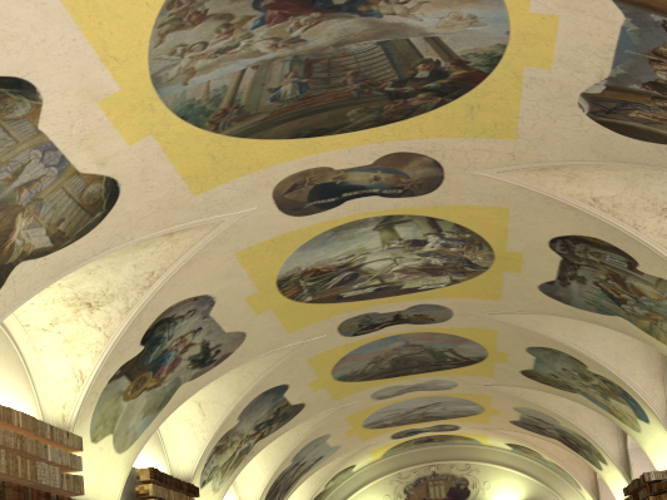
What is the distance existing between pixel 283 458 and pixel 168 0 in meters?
22.9

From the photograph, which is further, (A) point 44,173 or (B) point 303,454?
(B) point 303,454

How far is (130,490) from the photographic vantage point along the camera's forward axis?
70.5 feet

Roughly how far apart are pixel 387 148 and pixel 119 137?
3.87m

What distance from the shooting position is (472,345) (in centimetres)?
2580

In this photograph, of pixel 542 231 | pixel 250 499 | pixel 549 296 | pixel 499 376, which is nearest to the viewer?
pixel 542 231

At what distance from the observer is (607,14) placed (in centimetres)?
1109

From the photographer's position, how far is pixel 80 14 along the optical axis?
33.7 ft

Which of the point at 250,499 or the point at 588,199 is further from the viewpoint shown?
the point at 250,499

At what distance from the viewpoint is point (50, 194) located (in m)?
12.7

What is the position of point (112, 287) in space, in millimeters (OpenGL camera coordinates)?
(-3305, -559, -16428)

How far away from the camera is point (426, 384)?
30.3 meters

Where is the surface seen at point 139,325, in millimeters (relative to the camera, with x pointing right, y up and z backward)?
(-3049, -1179, -17288)

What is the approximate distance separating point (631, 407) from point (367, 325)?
667cm

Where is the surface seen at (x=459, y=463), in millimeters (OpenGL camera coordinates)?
(4754, -8003, -41532)

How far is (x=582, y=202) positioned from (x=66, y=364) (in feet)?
26.8

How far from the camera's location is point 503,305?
869 inches

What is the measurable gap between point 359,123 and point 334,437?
70.2 ft

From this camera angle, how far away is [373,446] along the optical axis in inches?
1525

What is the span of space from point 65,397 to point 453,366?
43.1 ft

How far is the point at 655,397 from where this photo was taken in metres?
24.0

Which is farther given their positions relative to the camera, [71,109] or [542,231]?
[542,231]

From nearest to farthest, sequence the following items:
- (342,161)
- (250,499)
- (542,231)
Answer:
(342,161), (542,231), (250,499)
